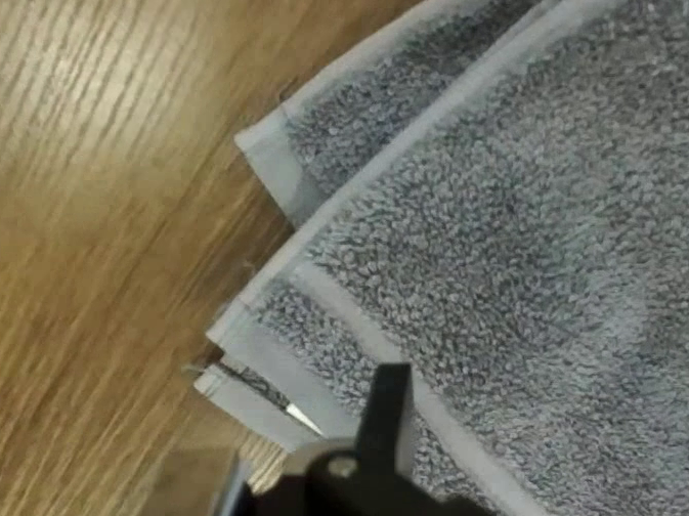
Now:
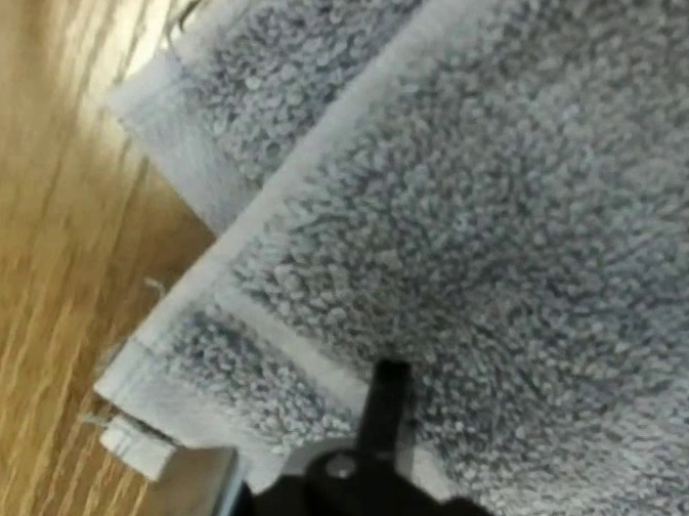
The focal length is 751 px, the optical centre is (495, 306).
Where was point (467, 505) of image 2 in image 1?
on the gripper
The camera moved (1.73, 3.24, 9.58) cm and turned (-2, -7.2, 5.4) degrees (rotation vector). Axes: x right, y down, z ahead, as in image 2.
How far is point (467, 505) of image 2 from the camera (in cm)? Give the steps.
Same point in image 1: it moves with the camera, so can't triangulate
Estimated depth ≈ 9.7 cm
